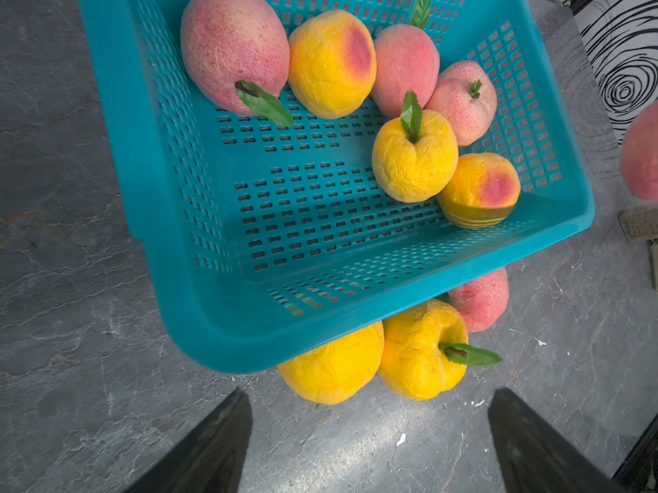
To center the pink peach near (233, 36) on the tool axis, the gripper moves 8 cm to the left and 11 cm up.
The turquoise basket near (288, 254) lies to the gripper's left.
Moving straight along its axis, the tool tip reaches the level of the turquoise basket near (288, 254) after 14 cm.
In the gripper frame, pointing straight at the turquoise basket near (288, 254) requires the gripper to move down.
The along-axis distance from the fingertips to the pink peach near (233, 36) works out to 15 cm.
